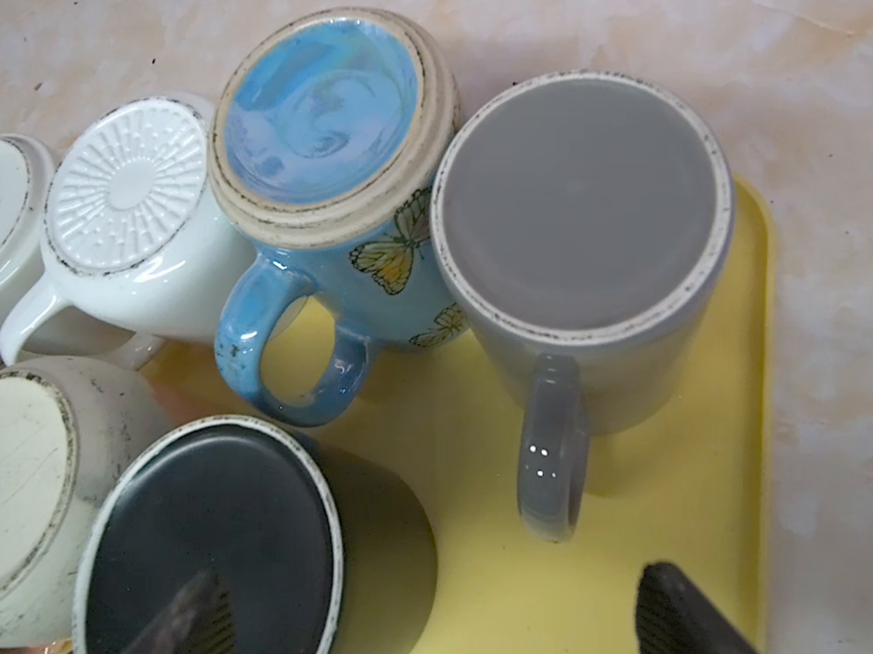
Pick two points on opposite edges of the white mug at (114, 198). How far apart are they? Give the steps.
True size ≈ 8.4 cm
Opposite edges: (105, 116), (130, 328)
Size in the image = √((130 − 105)² + (328 − 116)²) = 213 px
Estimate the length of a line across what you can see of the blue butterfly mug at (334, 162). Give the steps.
True size ≈ 14.4 cm
Opposite edges: (330, 10), (342, 412)
Size in the image = √((342 − 330)² + (412 − 10)²) = 402 px
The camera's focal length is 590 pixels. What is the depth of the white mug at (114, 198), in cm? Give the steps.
Depth = focal length × true size / size in the image = 590 × 8.4 / 213 = 23.3 cm
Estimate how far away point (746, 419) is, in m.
0.22
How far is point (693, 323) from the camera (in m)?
0.15
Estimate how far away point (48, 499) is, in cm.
18.2
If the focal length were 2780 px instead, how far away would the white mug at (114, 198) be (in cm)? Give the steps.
Depth = focal length × true size / size in the image = 2780 × 8.4 / 213 = 109.6 cm
